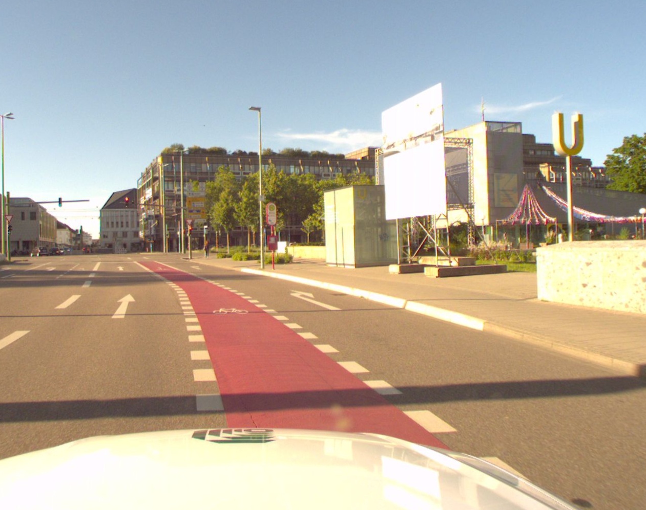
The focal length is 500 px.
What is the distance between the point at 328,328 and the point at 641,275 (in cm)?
613

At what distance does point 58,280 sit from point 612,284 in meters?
18.6

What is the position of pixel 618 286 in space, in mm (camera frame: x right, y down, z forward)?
(5608, 587, 11185)

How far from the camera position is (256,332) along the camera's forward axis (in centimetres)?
839

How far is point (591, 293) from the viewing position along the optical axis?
11.7 metres

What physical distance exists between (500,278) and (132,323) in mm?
12902

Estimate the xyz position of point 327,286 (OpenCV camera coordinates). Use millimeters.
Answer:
(-21, 1025, 17007)

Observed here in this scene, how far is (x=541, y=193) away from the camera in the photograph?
194ft

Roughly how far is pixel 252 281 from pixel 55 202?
31743 millimetres

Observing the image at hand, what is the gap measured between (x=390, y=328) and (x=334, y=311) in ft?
7.22

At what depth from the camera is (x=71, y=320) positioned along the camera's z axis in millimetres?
8967

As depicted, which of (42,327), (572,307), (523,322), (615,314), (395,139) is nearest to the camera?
(42,327)

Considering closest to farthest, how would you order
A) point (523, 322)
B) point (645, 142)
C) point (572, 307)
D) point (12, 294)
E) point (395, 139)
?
point (523, 322), point (572, 307), point (12, 294), point (395, 139), point (645, 142)

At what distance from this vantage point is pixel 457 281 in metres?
17.4

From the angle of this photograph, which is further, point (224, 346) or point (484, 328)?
point (484, 328)

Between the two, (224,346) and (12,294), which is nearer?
(224,346)

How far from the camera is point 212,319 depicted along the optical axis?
958 cm

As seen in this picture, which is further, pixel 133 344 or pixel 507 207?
pixel 507 207

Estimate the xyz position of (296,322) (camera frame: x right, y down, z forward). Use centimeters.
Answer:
(-60, 126, 954)

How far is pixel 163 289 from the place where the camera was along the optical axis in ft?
51.3

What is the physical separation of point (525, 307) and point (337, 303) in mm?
4025

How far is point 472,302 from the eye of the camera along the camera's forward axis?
11.7 m

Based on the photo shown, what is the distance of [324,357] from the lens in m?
6.78
